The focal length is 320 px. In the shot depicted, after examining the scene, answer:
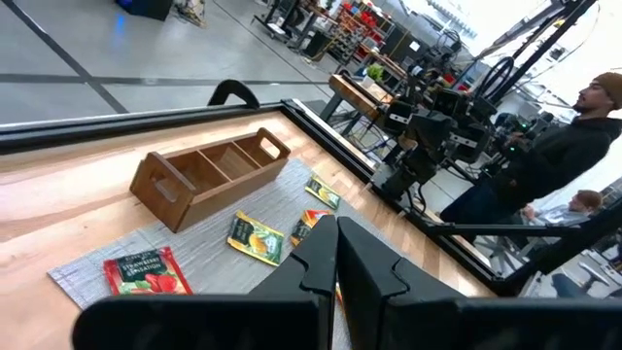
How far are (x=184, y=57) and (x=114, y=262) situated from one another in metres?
3.046

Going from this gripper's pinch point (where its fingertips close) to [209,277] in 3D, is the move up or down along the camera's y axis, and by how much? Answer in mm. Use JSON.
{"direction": "down", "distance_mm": 90}

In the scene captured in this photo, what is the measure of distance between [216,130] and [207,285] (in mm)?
325

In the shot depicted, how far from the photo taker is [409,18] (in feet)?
13.787

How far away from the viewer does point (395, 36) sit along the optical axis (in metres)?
4.232

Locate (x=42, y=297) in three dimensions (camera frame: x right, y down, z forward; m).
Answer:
(-0.212, 0.093, 0.244)

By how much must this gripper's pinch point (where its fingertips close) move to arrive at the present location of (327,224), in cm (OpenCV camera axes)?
(-0.6, -0.5, -1.2)

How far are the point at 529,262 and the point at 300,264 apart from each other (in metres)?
0.837

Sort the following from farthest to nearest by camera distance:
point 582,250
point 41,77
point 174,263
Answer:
point 41,77
point 582,250
point 174,263

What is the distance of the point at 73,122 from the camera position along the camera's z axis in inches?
14.55

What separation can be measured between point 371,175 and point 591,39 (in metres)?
3.992

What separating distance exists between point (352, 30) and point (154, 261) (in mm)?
4748

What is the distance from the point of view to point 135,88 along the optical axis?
207.9 centimetres

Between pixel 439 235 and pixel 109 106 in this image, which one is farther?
pixel 109 106

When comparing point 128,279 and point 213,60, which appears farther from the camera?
point 213,60

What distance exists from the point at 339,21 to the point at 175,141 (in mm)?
4614

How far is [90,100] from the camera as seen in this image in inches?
68.28

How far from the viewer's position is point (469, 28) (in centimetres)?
392.9

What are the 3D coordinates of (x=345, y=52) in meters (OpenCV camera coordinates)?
(0.470, -1.816, 4.575)

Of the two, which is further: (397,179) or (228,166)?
(397,179)

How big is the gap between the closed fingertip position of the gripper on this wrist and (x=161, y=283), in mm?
265

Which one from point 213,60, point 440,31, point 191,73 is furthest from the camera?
point 440,31

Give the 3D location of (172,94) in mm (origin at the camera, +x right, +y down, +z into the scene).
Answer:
(-1026, -604, 2284)

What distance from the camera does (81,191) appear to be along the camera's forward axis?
33.1 centimetres

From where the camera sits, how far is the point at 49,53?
1829 mm

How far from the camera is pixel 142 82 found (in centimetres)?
218.9

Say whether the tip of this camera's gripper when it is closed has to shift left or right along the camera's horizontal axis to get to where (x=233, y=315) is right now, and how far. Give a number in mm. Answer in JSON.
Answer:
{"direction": "left", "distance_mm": 19}
